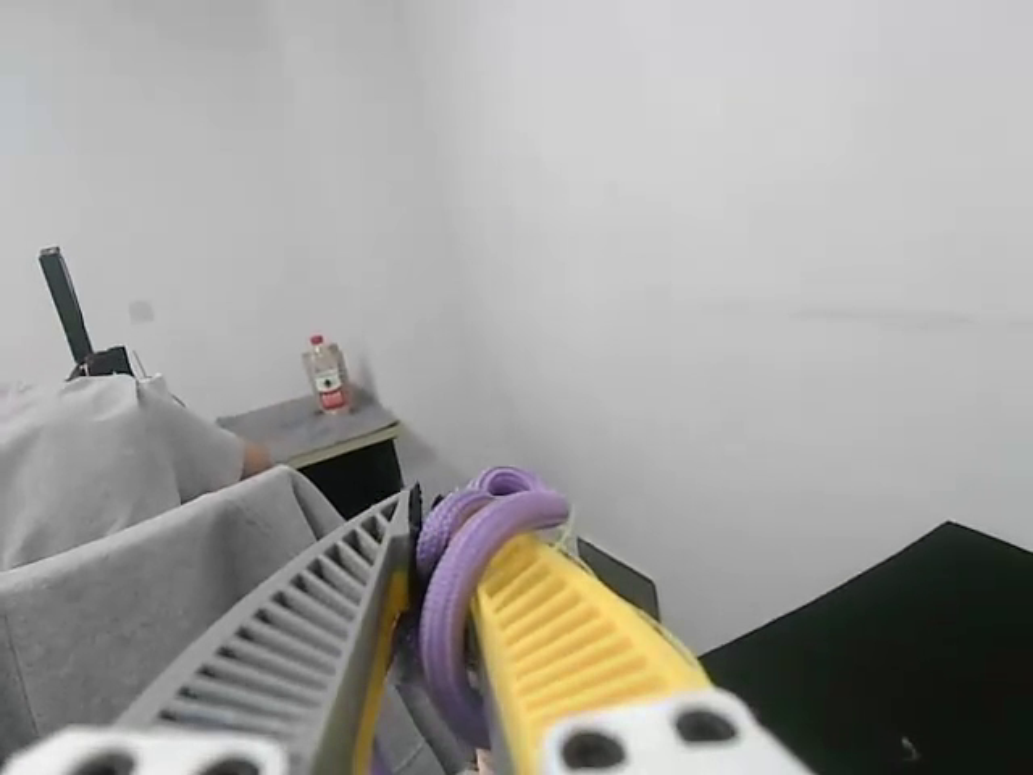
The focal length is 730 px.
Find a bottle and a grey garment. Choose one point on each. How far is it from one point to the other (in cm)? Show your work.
Bottle: at (325, 362), depth ≈ 205.3 cm
Grey garment: at (102, 452), depth ≈ 79.7 cm
Gap across the image ≈ 13.7 cm
Depth gap = 205.3 - 79.7 = 125.6 cm
Distance = √(gap across the image² + depth gap²) = √(13.7² + 125.6²) = 126.3 cm
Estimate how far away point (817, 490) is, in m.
1.011
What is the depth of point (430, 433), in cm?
206.3
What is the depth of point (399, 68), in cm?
172.9
